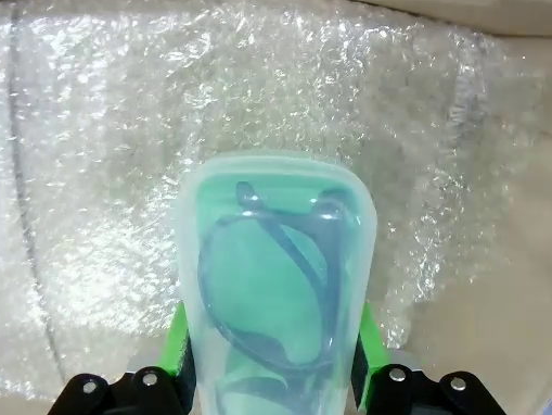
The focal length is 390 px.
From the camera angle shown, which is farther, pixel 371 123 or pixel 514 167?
pixel 371 123

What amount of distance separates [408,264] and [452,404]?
0.355 feet

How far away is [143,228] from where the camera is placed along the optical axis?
0.589ft

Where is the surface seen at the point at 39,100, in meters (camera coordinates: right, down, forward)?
(-0.109, -0.049, 0.153)

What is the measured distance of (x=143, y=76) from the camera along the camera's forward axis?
153 millimetres

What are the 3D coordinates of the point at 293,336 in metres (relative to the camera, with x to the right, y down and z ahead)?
(0.005, 0.042, 0.123)

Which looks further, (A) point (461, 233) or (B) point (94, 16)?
(A) point (461, 233)

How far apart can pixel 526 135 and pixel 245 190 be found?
114mm

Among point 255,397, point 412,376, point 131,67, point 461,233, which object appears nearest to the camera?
point 412,376

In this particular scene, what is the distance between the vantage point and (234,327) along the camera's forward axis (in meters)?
0.123

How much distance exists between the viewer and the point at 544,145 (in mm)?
124

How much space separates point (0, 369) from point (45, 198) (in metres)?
0.152

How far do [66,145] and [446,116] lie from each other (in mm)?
173

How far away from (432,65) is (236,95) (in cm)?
8.5

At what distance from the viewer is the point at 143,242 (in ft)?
0.597

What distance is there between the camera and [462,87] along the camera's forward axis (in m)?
0.156

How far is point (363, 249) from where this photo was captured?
0.385 feet

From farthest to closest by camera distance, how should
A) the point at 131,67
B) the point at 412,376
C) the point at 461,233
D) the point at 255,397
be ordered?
1. the point at 461,233
2. the point at 131,67
3. the point at 255,397
4. the point at 412,376

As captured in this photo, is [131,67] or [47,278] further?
[47,278]

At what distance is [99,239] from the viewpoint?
0.180 meters

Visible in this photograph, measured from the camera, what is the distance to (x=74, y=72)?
0.150 m

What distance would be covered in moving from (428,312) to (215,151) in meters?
0.136

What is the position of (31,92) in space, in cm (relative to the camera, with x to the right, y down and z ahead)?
(-11.3, -5.3, 15.1)
